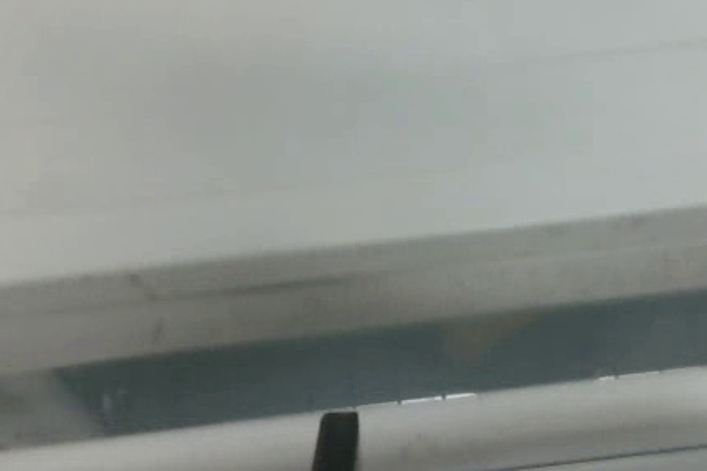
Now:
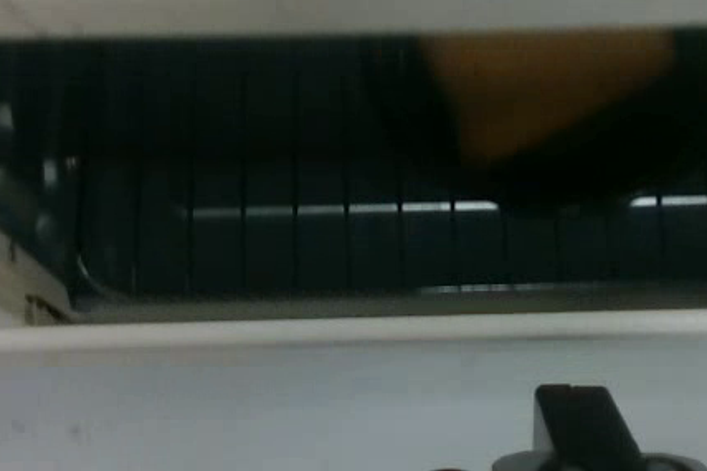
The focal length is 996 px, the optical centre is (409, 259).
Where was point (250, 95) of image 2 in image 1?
hidden
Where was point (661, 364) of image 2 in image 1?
out of view
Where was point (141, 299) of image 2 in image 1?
out of view
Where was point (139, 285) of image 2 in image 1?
out of view
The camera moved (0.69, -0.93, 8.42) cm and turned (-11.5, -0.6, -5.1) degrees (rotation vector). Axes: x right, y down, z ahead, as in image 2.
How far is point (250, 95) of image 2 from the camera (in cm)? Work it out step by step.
In image 1: hidden, so can't triangulate
Depth by eye ≈ 46.2 cm
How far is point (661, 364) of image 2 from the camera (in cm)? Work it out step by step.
In image 1: out of view, so can't triangulate
Depth by eye ≈ 47.1 cm
